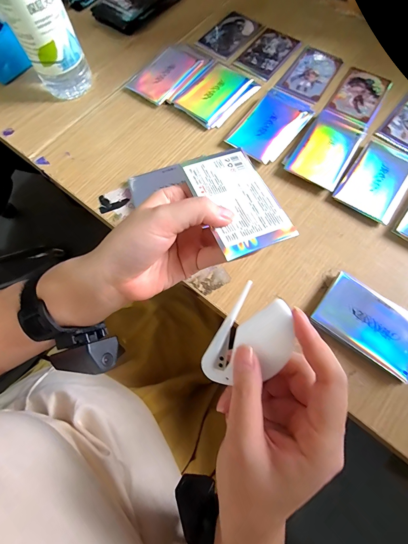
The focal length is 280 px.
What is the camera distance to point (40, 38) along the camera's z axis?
0.301 meters

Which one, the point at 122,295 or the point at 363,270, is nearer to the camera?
the point at 122,295

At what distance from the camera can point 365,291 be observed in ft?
0.873

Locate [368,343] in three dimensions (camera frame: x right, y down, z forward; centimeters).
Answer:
(14.9, 6.4, 25.1)

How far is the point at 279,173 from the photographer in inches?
12.76

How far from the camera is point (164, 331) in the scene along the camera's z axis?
434mm

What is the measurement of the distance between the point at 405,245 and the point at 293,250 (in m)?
0.118

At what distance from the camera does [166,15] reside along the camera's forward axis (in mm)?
419

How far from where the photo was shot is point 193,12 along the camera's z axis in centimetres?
42.2

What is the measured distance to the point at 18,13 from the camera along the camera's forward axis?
275mm

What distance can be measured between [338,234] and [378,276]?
0.190 feet

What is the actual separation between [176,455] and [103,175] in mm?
346

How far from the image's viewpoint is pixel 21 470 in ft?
0.653

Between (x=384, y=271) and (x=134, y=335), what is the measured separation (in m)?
0.346

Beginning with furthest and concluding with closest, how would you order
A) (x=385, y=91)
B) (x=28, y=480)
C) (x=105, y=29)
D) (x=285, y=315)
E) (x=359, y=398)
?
1. (x=105, y=29)
2. (x=385, y=91)
3. (x=359, y=398)
4. (x=28, y=480)
5. (x=285, y=315)

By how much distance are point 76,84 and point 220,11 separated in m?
0.255

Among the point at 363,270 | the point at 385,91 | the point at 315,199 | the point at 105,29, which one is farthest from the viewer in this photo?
the point at 105,29

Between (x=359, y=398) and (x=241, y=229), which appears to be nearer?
(x=241, y=229)

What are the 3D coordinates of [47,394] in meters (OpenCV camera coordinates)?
(-0.188, 0.147, 0.331)

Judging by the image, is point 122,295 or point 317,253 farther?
point 317,253

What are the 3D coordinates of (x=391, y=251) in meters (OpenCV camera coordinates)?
(0.197, -0.021, 0.291)

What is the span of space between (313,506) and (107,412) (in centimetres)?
93.2

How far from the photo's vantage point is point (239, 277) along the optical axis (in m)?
0.285
